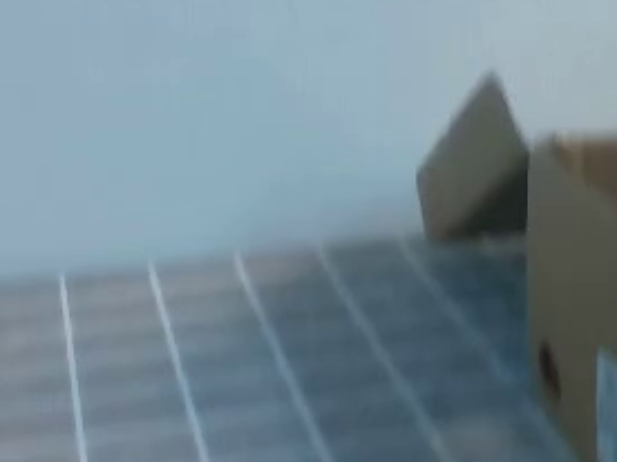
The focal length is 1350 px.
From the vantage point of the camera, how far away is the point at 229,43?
0.74 m

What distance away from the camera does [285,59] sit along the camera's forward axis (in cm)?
75.2

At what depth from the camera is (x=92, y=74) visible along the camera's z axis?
2.400 feet

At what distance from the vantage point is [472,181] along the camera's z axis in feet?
2.30

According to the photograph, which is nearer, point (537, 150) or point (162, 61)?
point (537, 150)

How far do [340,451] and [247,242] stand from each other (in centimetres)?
23.5

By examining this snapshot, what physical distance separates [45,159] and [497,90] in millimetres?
254

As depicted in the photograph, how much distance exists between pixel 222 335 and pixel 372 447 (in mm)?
138

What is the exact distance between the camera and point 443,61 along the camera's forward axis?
774 millimetres

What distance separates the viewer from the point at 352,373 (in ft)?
2.12

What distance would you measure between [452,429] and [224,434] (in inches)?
3.91

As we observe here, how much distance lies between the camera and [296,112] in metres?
0.77

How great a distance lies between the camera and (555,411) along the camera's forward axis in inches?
22.75

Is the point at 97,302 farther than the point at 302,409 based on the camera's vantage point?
Yes

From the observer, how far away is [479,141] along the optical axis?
0.68m

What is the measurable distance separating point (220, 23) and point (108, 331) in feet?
0.57

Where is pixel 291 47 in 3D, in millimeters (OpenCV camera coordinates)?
(-9, -102, 750)

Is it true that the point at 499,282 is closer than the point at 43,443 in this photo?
No

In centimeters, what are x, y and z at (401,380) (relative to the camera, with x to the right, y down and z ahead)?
(4.4, 7.1, 63.7)

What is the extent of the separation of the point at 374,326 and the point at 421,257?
0.09 meters

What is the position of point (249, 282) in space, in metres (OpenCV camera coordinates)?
(-0.032, 0.028, 0.753)
